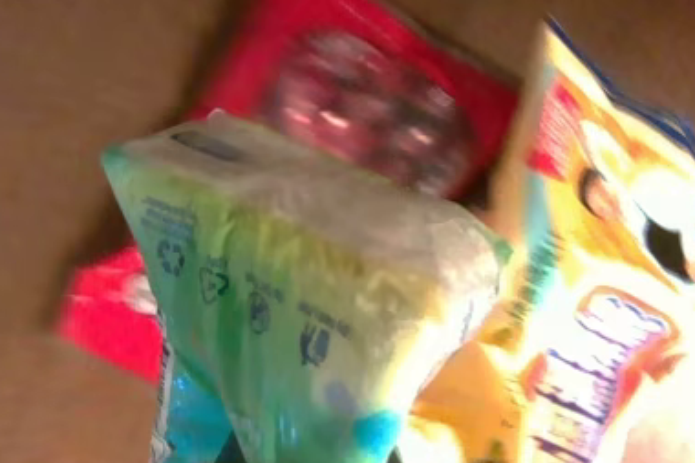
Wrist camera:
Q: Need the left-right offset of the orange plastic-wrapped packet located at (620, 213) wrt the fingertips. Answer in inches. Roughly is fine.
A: right by 4
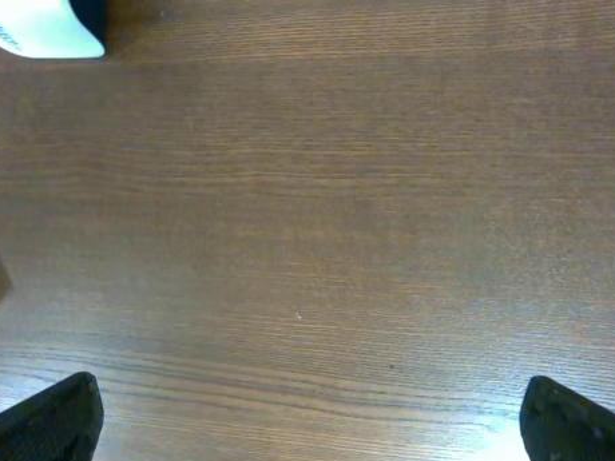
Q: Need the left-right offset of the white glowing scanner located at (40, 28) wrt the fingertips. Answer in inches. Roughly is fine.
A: left by 8
